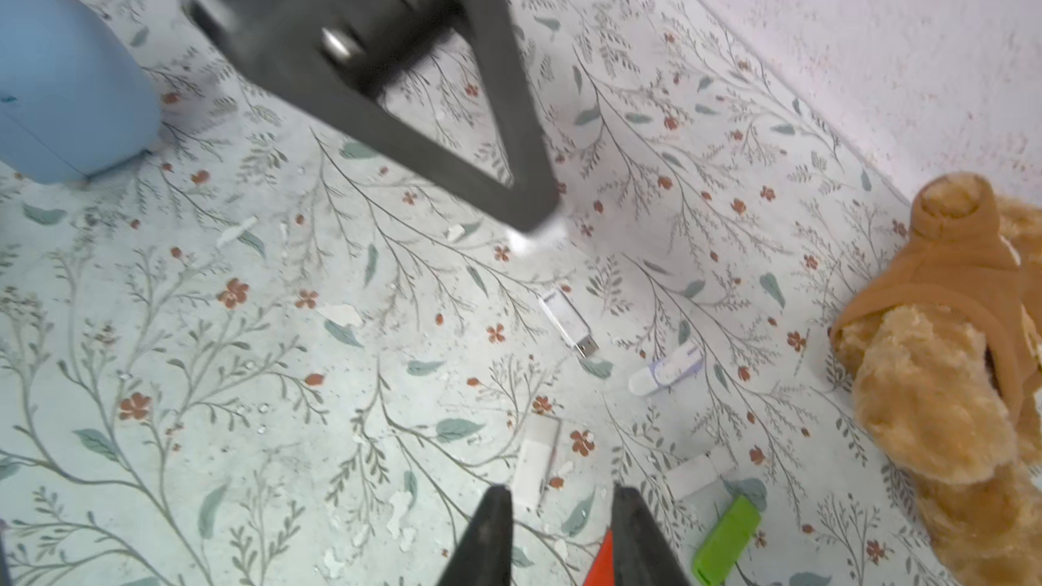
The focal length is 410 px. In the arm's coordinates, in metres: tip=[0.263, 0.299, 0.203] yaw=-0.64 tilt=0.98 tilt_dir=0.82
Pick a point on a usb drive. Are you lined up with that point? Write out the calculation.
Usb drive: pixel (560, 312)
Going straight down, the gripper lands at: (514, 519)
Offset right in the image ≈ 0.026 m
Offset up in the image ≈ 0.131 m
Image right, in the arm's axes = (cos(yaw), sin(yaw)) = (cos(-0.64), sin(-0.64)) = (0.802, -0.597)
Image up, in the arm's axes = (-sin(yaw), cos(yaw)) = (0.597, 0.802)
Move = offset right × image right + offset up × image up = 0.026 × (0.802, -0.597) + 0.131 × (0.597, 0.802) = (0.099, 0.090) m
Goal = tip + move = (0.263, 0.299) + (0.099, 0.090) = (0.362, 0.389) m
Length of the move = √(0.099² + 0.090²) = 0.134 m
Lined up (within 0.02 m)? 0.134 ≥ 0.02, so no
